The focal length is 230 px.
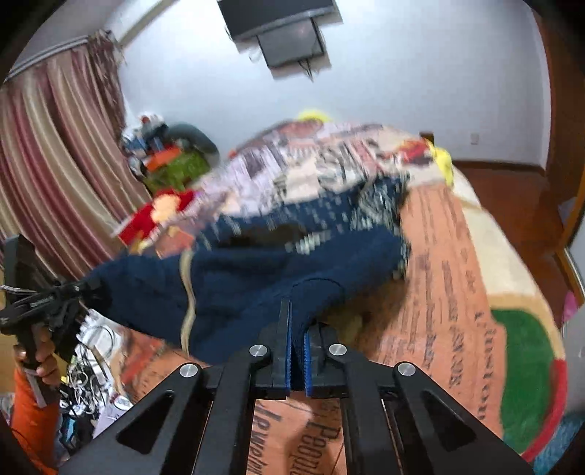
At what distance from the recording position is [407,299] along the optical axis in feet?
0.639

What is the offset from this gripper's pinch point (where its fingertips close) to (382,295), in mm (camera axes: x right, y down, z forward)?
(86, 12, 79)

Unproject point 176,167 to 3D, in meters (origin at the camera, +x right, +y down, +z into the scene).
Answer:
(-0.931, -0.626, 1.520)

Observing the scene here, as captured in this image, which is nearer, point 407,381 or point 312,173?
point 407,381

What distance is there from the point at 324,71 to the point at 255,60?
19.72 inches

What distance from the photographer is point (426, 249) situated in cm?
26.5

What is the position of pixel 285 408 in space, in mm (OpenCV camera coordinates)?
(-7, 116, 131)

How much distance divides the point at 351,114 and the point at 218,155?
117.5cm

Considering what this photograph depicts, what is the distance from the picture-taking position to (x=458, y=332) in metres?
0.135

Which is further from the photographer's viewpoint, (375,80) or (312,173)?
(375,80)

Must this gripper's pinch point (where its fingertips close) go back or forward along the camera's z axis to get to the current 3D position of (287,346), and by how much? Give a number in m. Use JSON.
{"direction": "back", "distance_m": 0.047}

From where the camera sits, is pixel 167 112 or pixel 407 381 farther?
pixel 167 112

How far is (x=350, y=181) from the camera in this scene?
18.62 inches

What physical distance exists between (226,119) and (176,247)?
148.4cm

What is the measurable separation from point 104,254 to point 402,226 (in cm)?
191.3

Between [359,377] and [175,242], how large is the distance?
57.5 centimetres

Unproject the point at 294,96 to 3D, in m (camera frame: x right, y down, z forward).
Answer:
(-0.005, -1.071, 1.349)

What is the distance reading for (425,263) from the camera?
9.83 inches

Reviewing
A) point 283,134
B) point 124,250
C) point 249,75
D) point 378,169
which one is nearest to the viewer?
point 378,169

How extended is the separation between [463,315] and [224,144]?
1978mm

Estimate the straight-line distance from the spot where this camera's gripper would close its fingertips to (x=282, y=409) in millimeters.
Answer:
82

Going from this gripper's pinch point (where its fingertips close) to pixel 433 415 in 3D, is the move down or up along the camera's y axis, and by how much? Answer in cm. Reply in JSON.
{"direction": "down", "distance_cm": 1.8}

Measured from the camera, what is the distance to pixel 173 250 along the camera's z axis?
1.680 feet

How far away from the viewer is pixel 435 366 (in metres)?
0.120

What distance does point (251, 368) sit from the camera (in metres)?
0.069

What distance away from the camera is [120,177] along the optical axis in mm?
1427

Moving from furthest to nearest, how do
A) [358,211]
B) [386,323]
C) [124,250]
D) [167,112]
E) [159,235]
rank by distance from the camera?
[167,112]
[124,250]
[159,235]
[358,211]
[386,323]
